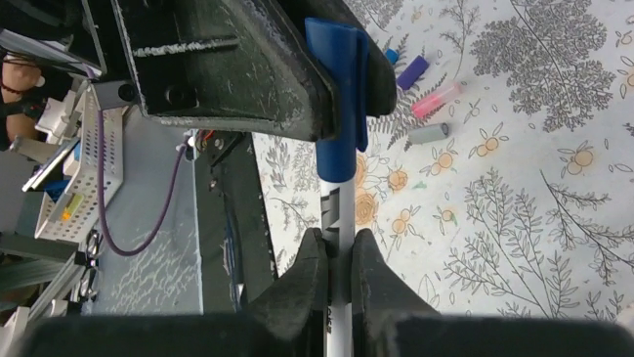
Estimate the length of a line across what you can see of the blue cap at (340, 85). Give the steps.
True span ≈ 4.0 cm
Opposite edges: (335, 22), (349, 180)
Span in pixels = √((349 − 335)² + (180 − 22)²) = 159 px
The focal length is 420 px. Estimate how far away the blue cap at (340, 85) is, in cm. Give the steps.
Distance from the camera = focal length × true span / span in pixels = 420 × 4.0 / 159 = 10.6 cm
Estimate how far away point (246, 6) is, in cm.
10.1
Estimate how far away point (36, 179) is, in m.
0.83
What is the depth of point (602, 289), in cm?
22.2
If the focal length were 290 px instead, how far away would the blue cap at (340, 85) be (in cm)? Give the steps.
Distance from the camera = focal length × true span / span in pixels = 290 × 4.0 / 159 = 7.3 cm
